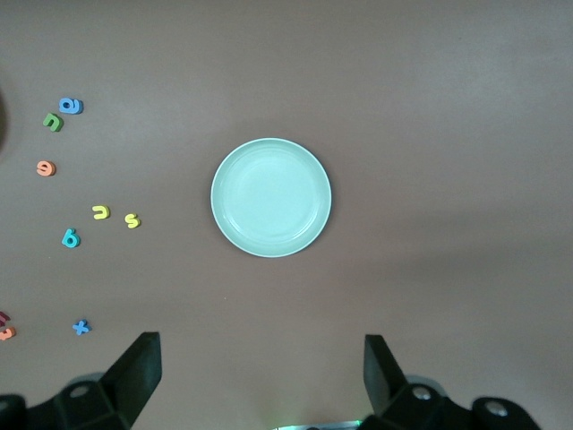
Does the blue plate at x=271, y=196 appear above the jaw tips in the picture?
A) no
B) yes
B) yes
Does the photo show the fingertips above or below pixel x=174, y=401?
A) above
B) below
A) above
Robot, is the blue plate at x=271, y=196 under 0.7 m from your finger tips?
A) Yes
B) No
A) Yes
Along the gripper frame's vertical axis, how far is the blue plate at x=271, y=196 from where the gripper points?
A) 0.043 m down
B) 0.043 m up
B) 0.043 m up
